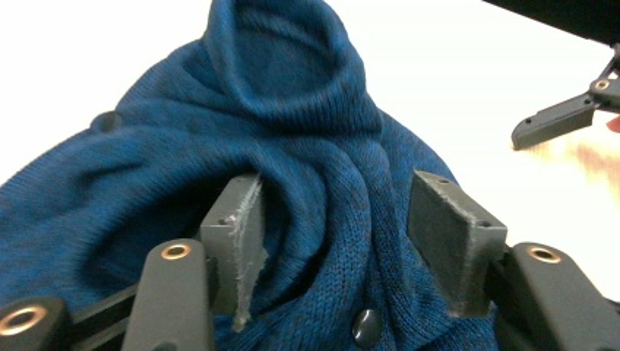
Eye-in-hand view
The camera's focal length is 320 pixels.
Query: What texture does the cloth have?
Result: Fine ribbed knit
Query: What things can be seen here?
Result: A blue garment with dark buttons, a pair of gripper jaws, part of another dark mechanical arm, and a white surface.
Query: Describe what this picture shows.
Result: A robot gripper's dark jaws are positioned around a bunched-up dark blue garment on a white surface.
Query: Depth order question: does the blue knit seen at column 307, row 139 come after the spot at pixel column 522, row 87 going away from the camera?
Result: No.
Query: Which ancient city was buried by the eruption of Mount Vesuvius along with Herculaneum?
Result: Pompeii
Query: What is the distance between the blue knit seen at column 307, row 139 and the spot at pixel column 423, row 224, measured point to point (inches)? No need to be exact.
Result: Roughly 2 inches.
